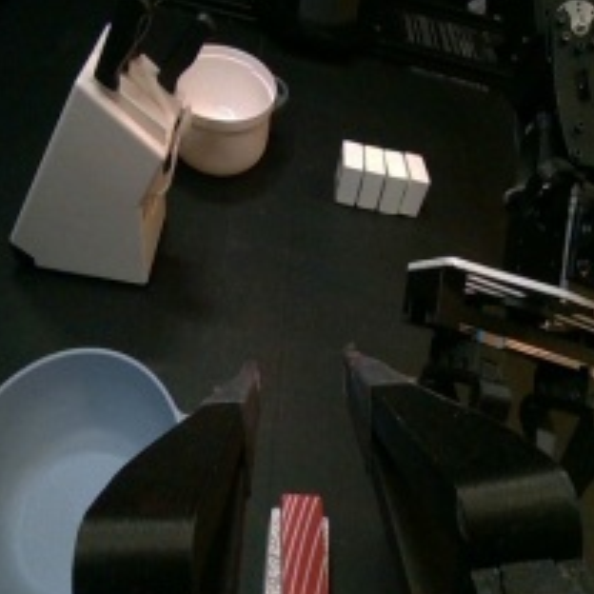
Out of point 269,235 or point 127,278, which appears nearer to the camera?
point 127,278

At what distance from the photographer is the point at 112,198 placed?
318 millimetres

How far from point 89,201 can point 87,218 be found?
0.041 ft

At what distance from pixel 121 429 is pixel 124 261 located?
111mm

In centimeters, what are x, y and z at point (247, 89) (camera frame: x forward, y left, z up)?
(49.8, 5.5, 17.2)

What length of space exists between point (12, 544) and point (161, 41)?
49.0cm

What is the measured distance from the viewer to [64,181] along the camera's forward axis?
1.022 ft

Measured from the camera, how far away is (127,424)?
28.2 cm

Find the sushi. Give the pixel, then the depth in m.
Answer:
(301, 584), 0.245 m

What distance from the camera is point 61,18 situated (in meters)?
0.57

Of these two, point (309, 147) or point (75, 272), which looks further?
point (309, 147)

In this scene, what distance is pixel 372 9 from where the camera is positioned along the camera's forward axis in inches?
28.45

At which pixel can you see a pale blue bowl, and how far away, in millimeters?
[58,484], 268 millimeters

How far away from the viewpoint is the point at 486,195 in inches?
20.84

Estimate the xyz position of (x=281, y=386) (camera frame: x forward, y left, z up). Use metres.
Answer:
(0.345, 0.012, -0.052)

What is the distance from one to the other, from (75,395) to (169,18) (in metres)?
0.48

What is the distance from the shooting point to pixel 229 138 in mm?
435

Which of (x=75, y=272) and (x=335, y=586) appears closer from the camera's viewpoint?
(x=335, y=586)

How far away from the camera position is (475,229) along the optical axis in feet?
1.61
